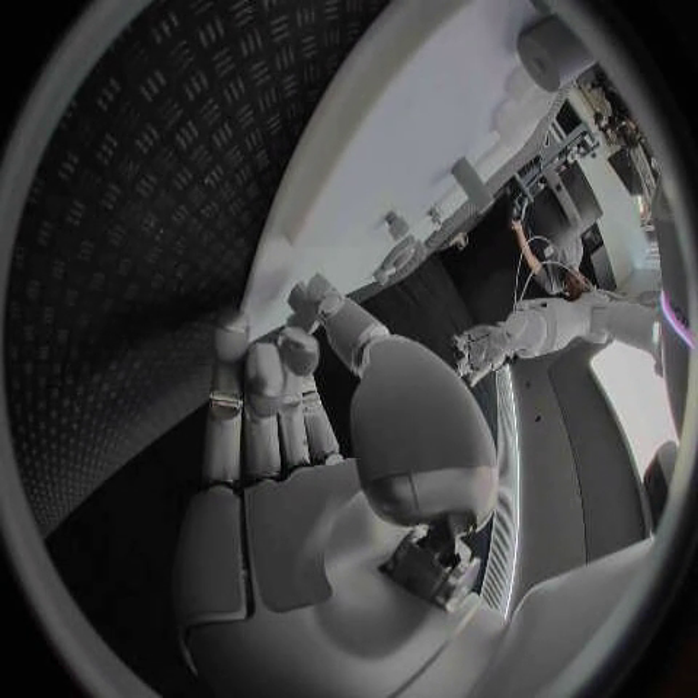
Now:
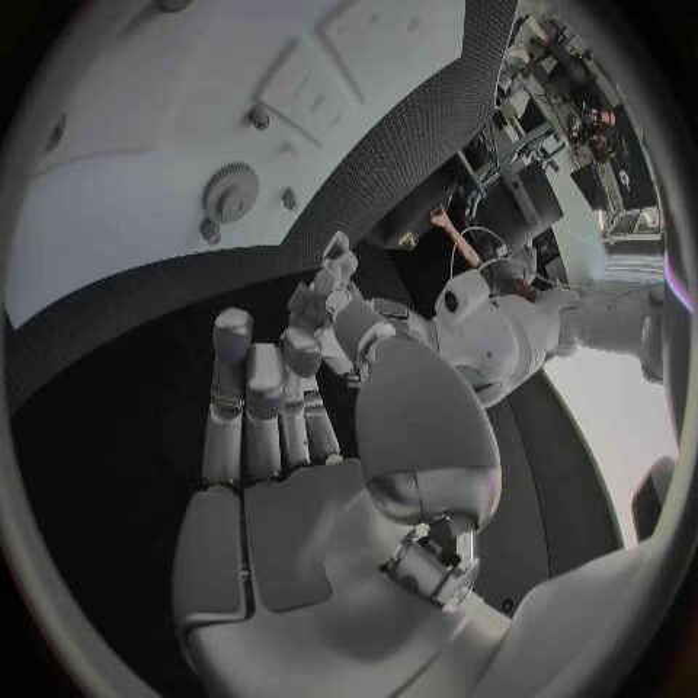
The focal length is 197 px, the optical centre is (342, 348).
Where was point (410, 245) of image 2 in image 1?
[460, 245]
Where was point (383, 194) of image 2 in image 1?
[457, 222]
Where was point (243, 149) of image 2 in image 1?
[416, 229]
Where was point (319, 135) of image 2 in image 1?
[448, 213]
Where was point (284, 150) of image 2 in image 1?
[429, 224]
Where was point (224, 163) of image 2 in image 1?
[405, 238]
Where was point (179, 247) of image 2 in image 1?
[355, 287]
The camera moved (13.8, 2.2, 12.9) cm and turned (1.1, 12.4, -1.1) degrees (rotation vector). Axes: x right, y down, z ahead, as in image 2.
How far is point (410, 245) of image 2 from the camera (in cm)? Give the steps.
In image 1: (460, 245)
Lens distortion: too large to triangulate
Estimated depth ≈ 155.2 cm
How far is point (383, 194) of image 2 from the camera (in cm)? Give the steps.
In image 1: (457, 222)
Lens distortion: too large to triangulate
Estimated depth ≈ 43.7 cm
